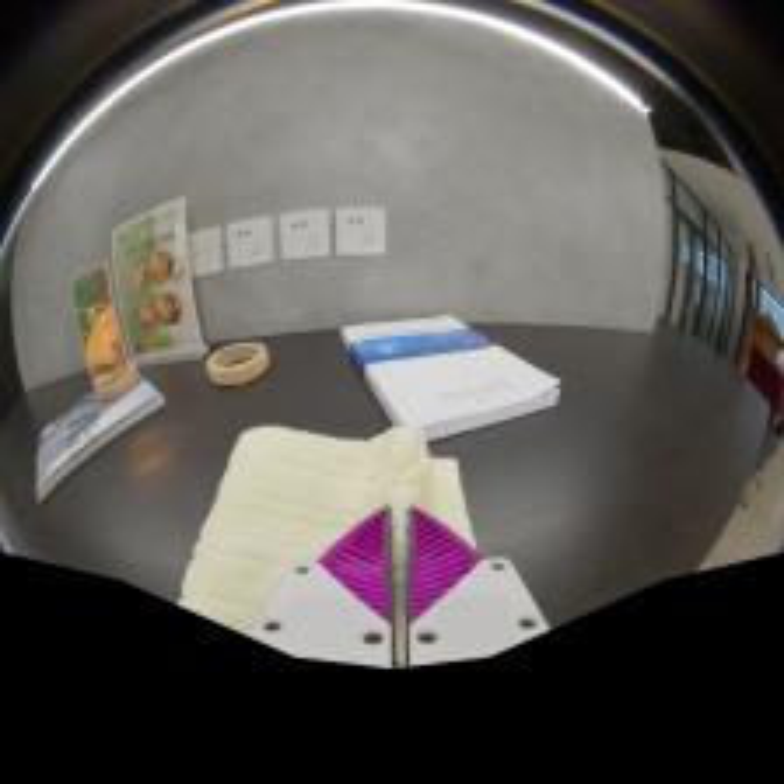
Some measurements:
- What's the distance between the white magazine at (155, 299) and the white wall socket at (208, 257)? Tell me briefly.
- Approximately 13.1 centimeters.
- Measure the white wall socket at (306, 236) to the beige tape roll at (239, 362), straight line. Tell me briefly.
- Best guess: 24.8 centimeters.
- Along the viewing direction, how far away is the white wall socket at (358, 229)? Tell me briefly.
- Around 49.0 centimeters.
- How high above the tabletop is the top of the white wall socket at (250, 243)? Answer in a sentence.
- Its top is 22.5 centimeters up.
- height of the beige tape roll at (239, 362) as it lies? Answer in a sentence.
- Its top is 2.9 centimeters up.
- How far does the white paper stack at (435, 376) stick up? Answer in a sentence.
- I'd say 2.6 centimeters.
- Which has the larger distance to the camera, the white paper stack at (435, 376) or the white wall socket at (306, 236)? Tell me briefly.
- Looks like the white wall socket.
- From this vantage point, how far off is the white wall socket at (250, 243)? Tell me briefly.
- About 46.3 centimeters.
